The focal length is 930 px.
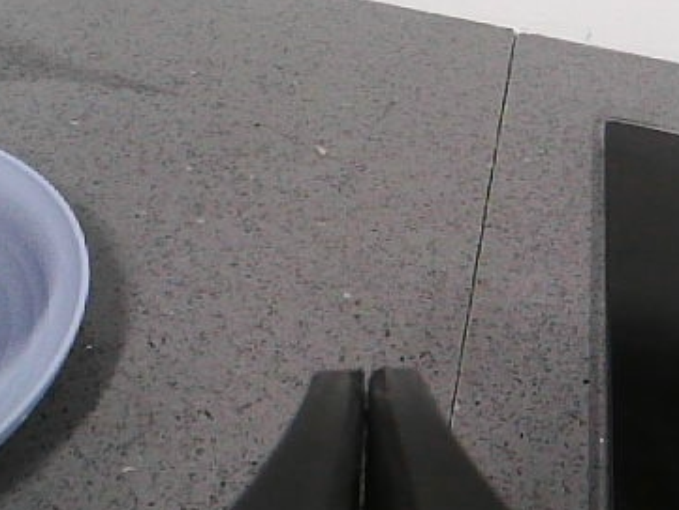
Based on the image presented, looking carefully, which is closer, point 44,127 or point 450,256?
point 450,256

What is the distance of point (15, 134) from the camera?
468 millimetres

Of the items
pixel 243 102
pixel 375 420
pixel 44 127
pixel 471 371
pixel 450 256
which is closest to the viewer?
pixel 375 420

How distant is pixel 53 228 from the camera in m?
0.387

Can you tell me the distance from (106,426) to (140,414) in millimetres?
12

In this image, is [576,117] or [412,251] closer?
[412,251]

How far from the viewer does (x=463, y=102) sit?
0.549m

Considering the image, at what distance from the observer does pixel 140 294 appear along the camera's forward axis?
38.6 cm

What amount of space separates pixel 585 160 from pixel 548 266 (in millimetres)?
104

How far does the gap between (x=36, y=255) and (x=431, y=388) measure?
0.545 ft

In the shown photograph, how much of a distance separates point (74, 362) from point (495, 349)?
167 millimetres

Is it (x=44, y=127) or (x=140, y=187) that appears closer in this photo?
(x=140, y=187)

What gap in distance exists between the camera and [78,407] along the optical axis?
33.8 centimetres

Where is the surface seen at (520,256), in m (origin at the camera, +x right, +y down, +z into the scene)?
(0.086, 0.001, 0.440)

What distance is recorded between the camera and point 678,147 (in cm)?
52.6

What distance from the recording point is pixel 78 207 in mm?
428

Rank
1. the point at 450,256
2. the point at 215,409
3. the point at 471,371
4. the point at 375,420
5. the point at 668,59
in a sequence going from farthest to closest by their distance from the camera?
the point at 668,59 > the point at 450,256 > the point at 471,371 > the point at 215,409 > the point at 375,420

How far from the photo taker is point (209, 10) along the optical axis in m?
0.606

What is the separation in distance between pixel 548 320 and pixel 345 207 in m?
0.113

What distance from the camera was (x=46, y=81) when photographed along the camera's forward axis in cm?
51.2

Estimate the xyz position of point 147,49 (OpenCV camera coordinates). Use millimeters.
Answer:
(-113, -122, 553)

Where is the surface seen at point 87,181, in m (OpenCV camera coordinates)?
(-0.118, -0.035, 0.443)

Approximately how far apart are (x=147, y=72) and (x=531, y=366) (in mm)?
284
